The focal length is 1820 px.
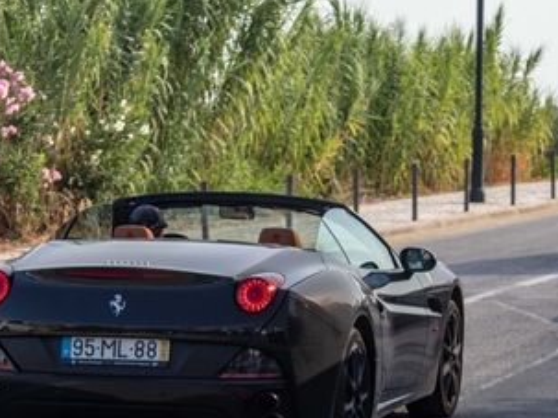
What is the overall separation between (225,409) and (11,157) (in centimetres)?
1473

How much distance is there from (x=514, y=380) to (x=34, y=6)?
12.9 m

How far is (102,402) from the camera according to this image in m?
7.91

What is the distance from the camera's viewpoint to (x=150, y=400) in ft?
25.7

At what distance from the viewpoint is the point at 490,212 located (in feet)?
106

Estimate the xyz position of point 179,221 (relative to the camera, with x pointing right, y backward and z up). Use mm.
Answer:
(-506, -9263, -65)

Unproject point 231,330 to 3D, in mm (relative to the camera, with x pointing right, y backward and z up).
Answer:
(-207, -7869, -526)

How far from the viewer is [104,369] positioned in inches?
312

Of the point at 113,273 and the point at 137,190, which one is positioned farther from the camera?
the point at 137,190

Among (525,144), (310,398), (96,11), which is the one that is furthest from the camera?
(525,144)

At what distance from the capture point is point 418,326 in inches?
381

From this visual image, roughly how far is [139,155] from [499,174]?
1949cm

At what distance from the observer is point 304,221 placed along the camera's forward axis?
9069mm

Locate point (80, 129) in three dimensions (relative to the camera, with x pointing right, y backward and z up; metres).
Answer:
(-2.61, -23.84, 1.04)

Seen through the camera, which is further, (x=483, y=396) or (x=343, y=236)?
(x=483, y=396)

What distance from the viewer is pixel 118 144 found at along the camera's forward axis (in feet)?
78.6

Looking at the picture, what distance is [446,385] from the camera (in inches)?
410

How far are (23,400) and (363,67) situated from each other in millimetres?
26868

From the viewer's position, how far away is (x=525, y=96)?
42.3 meters

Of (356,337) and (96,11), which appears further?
(96,11)

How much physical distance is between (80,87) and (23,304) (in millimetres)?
15463

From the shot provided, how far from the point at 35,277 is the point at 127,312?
0.55m

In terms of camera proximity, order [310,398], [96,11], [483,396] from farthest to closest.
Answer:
[96,11] > [483,396] > [310,398]
